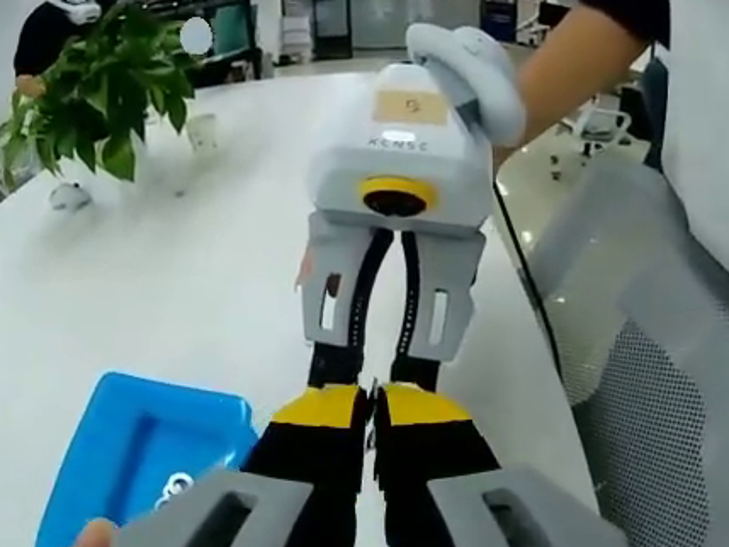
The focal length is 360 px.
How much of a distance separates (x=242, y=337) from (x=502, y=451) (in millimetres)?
237

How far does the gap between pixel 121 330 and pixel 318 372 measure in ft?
0.888

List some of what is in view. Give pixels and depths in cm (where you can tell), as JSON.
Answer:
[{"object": "person", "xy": [55, 2]}, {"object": "potted plant", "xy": [97, 95], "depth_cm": 33.3}]

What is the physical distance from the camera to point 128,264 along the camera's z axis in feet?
1.303

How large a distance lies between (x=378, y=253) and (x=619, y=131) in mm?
2473

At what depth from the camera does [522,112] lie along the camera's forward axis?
0.116 metres

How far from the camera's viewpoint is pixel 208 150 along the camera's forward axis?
26.13 inches

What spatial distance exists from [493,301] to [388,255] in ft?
0.422

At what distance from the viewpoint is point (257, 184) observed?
1.841 feet

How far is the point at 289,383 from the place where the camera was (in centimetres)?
27.5

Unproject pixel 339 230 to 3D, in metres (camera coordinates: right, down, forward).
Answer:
(-0.012, -0.021, 0.172)

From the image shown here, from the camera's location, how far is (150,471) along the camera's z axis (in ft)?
0.657

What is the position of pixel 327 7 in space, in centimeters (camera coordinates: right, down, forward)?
(-68.3, -464.0, 503.5)

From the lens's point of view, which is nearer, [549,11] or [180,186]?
[180,186]

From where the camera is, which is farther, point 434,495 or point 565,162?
point 565,162

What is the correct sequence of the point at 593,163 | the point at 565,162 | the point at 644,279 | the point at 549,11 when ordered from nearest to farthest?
the point at 644,279, the point at 593,163, the point at 565,162, the point at 549,11

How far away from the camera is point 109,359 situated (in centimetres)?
27.9

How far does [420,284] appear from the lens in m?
0.167
